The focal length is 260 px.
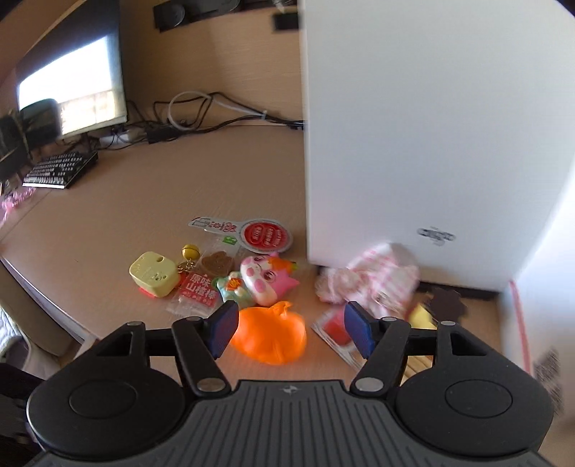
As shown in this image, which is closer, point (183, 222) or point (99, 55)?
point (183, 222)

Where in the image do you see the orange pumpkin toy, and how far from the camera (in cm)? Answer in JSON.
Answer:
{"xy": [271, 336], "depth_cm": 18.7}

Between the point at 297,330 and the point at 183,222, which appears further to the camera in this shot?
the point at 183,222

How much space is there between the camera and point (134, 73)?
1.839 ft

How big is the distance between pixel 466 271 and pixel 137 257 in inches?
14.21

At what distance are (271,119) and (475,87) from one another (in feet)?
1.77

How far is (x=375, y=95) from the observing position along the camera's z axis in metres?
0.13

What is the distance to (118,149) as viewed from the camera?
62.3cm

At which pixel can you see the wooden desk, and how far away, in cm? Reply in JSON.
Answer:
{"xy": [150, 201], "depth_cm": 39.3}

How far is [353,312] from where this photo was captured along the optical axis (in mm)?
111

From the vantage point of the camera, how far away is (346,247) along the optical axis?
0.710ft

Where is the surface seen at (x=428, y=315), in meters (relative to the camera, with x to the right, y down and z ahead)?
(0.106, 0.055, 0.181)

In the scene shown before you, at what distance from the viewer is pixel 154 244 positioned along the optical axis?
31.7 centimetres

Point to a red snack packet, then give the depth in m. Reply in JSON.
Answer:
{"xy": [199, 291], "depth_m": 0.256}

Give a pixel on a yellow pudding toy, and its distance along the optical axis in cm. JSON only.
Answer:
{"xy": [426, 316], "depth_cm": 18.2}

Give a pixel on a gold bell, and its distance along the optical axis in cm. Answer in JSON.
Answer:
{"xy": [189, 252], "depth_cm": 28.4}

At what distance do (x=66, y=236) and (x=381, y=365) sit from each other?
0.51 meters

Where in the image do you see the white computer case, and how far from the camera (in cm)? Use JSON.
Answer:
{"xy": [413, 125], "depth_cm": 13.6}

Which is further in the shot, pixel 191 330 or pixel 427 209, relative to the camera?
pixel 427 209

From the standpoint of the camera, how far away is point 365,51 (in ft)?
0.38

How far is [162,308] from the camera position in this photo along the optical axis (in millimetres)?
245

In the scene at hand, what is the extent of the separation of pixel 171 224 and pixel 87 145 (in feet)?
2.27

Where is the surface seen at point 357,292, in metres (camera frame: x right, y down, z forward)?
(0.054, 0.039, 0.210)
